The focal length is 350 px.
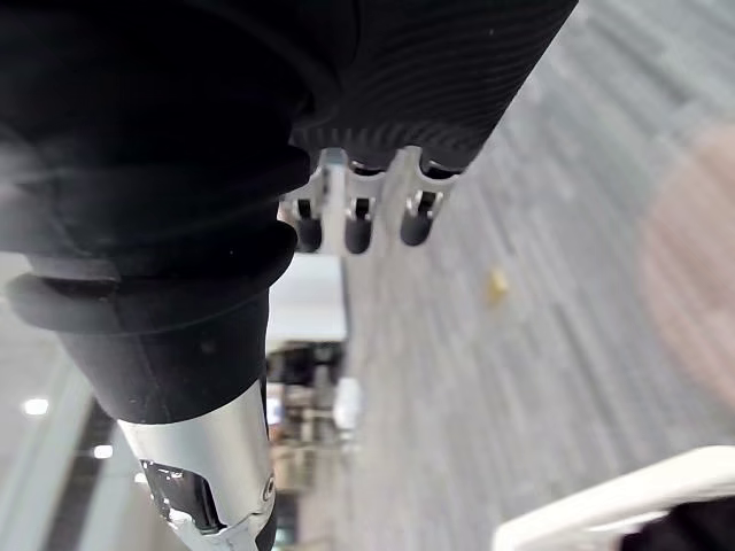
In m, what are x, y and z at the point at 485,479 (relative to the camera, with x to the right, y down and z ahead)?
(0.476, 0.706, 1.290)

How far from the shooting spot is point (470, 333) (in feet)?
4.620

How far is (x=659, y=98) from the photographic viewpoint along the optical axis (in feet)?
2.256

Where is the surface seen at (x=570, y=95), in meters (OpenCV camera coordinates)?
(0.562, -0.512, 0.912)

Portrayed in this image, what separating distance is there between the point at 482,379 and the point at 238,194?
4.602 feet

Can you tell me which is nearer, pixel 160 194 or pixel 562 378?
pixel 160 194

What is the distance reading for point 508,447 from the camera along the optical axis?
116.0 centimetres

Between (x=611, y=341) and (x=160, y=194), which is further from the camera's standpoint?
(x=611, y=341)

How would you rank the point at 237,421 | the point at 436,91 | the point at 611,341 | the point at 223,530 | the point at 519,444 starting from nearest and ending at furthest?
the point at 436,91
the point at 237,421
the point at 223,530
the point at 611,341
the point at 519,444

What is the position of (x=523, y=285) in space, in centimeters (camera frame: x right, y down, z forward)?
(52.3, -1.3, 109.5)

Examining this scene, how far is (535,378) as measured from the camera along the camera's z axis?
103.3 centimetres

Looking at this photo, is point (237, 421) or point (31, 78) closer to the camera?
point (31, 78)

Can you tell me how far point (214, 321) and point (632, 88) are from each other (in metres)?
1.024

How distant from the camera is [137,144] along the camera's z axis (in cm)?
4.2

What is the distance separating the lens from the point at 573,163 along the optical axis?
35.50 inches

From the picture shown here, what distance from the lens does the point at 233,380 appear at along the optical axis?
0.253 feet

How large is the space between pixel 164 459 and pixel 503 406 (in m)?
1.282

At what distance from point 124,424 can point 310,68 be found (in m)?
0.081

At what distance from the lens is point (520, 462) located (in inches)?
42.92

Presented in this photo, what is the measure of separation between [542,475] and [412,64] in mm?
1219

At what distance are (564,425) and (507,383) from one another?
25.3 cm

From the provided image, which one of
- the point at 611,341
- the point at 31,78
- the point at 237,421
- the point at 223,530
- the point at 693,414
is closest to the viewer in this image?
the point at 31,78

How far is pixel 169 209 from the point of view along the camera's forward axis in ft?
0.156
